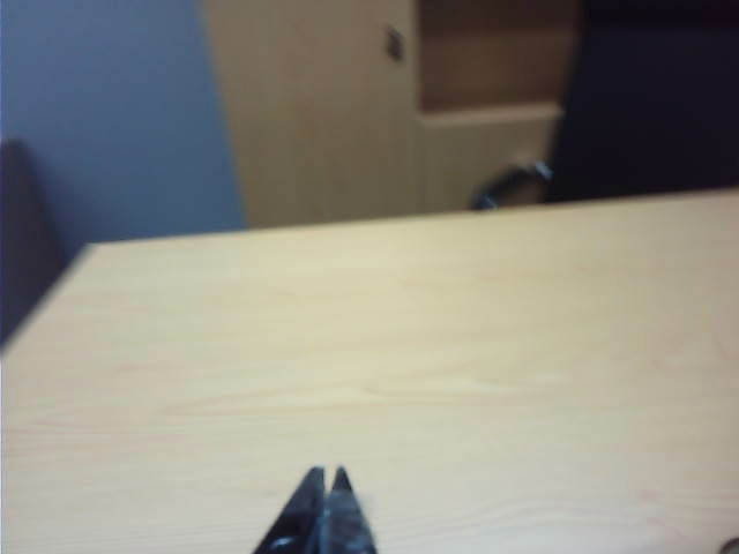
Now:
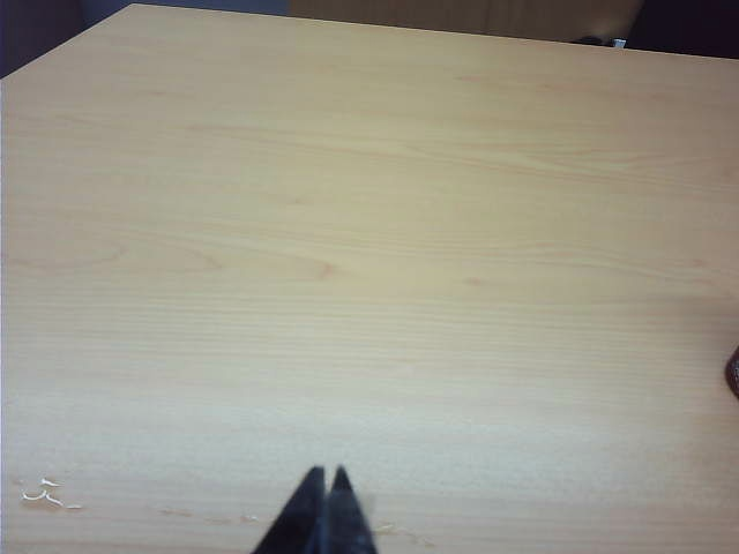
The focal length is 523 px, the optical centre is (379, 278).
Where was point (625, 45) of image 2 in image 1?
[551, 169]
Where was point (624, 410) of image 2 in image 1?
out of view
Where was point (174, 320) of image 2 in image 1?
out of view
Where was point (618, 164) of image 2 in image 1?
[559, 365]
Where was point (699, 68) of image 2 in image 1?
[616, 217]
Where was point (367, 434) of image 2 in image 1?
out of view
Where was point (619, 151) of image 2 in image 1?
[558, 347]
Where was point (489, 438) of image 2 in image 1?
out of view
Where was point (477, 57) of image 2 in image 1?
[418, 249]
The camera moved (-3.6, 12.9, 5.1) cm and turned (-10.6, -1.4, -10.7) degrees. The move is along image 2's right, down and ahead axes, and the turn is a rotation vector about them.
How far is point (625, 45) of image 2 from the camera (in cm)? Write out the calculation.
Match in image 1: (551, 169)
Lens distortion: small
Corrected for the turn = (551, 169) rotated by (10.6, 1.4, 10.7) degrees = (602, 100)
Parallax in y = 100 - 45 = 55 px
Pixels from centre = 100 - 278 = -178 px
Depth = (focal length * move down - pixels from centre * move ahead) / parallax = (523 * 12.9 - (-178) * 5.1) / 55 = (6746.7 - (-907.8)) / 55 = 7654.5 / 55 = 139.2 cm
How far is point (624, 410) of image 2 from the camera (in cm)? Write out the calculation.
Match in image 1: out of view, so can't triangulate
Estimated depth: about 26.4 cm
